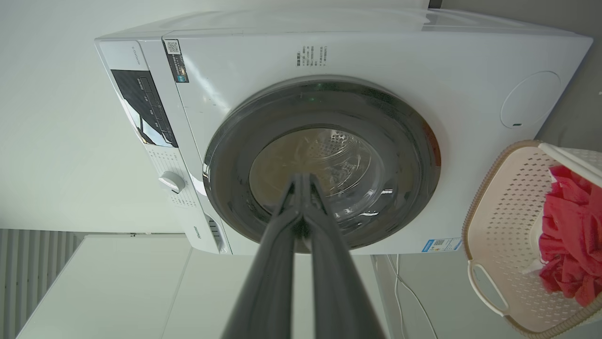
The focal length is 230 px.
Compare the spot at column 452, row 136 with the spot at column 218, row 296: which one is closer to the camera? The spot at column 452, row 136 is the nearer one.
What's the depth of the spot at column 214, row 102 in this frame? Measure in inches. 16.1 in or so.
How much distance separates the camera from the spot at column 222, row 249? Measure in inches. 27.1 in from the camera.
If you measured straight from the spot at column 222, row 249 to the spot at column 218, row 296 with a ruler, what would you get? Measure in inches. Best guess: 25.6 in.
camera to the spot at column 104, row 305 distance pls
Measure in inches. Roughly 46.1 in from the viewpoint.
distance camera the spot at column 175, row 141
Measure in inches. It's about 18.2 in away.
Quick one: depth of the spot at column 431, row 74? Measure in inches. About 15.0 in from the camera.
